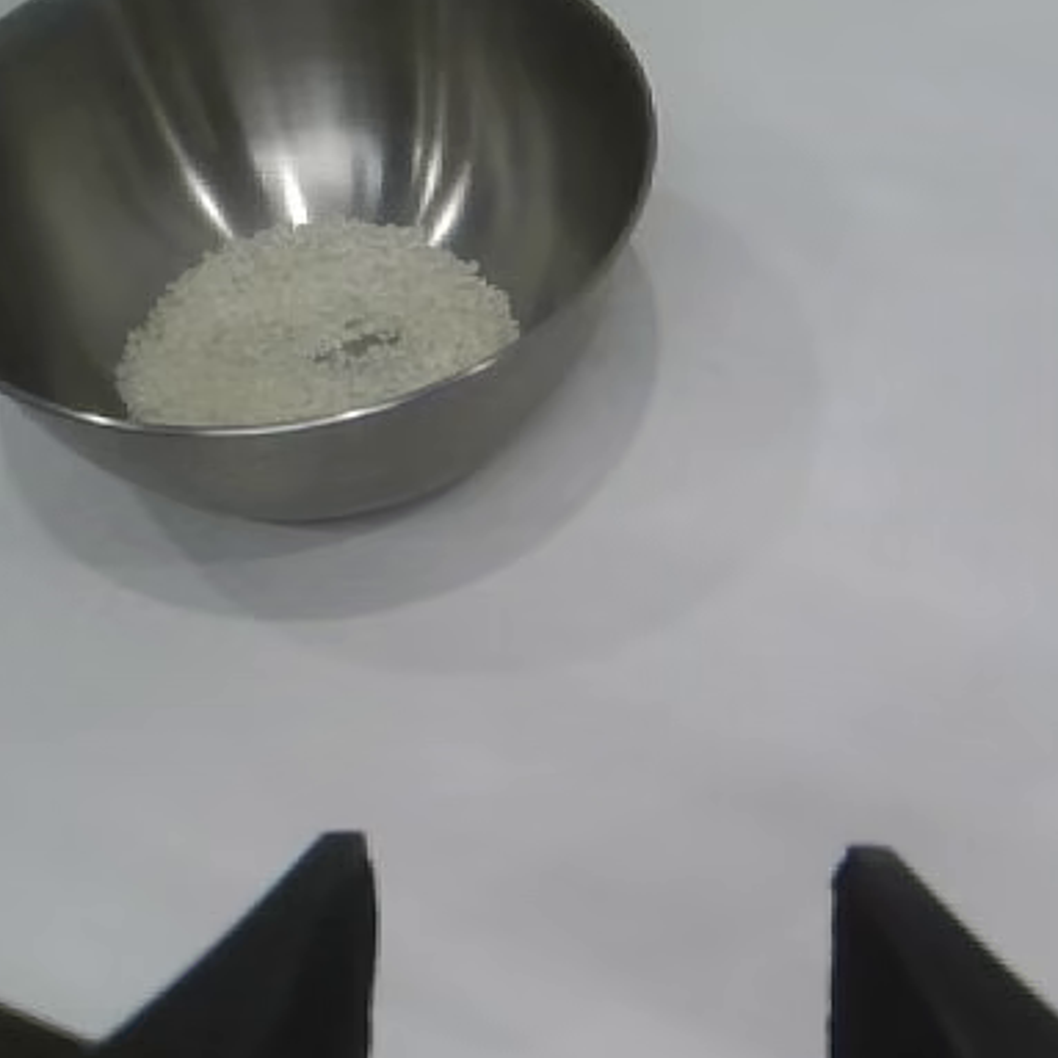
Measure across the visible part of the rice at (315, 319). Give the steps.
Actual span ≈ 8.9 cm
Edges: (125, 350), (502, 290)
Span in the image = sqrt((502 - 125)^2 + (350 - 290)^2) = 382 px
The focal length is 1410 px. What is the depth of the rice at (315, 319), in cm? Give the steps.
Distance from the camera = focal length * actual span / span in the image = 1410 * 8.9 / 382 = 32.9 cm
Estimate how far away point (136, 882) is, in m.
0.268
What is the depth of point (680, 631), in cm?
29.7
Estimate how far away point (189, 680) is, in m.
0.293
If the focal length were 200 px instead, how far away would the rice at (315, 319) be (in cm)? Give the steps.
Distance from the camera = focal length * actual span / span in the image = 200 * 8.9 / 382 = 4.7 cm
